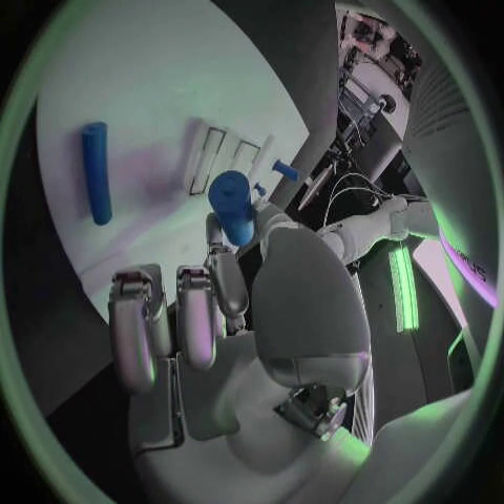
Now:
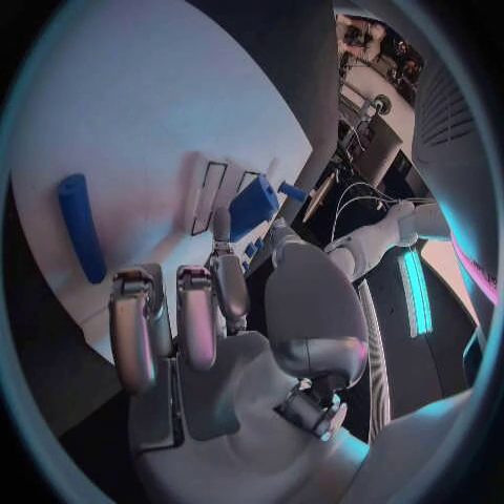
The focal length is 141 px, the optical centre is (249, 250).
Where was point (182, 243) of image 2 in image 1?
[181, 201]
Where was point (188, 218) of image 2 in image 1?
[188, 178]
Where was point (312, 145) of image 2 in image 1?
[309, 130]
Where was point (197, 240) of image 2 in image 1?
[195, 201]
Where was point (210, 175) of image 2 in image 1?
[210, 140]
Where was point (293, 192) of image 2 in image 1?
[288, 172]
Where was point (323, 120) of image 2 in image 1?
[322, 107]
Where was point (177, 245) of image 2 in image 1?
[176, 203]
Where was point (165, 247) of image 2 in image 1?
[165, 203]
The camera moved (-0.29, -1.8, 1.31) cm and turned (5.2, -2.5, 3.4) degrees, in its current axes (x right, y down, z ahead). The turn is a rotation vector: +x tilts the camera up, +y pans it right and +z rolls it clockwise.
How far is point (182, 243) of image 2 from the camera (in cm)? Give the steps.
In image 1: (181, 201)
Lens distortion: too large to triangulate
Depth by eye ≈ 12.8 cm
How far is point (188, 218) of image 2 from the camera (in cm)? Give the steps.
In image 1: (188, 178)
Lens distortion: too large to triangulate
Depth by eye ≈ 11.2 cm
